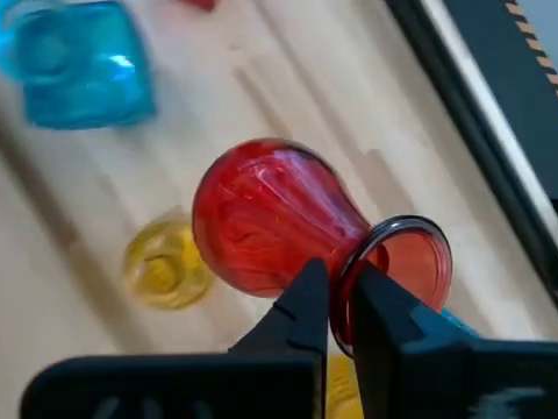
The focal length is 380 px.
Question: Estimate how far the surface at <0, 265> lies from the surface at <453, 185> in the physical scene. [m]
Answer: 0.364 meters

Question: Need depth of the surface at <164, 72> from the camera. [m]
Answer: 0.313 meters

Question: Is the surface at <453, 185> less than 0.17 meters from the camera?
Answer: nope

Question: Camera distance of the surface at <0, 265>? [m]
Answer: 0.277 meters

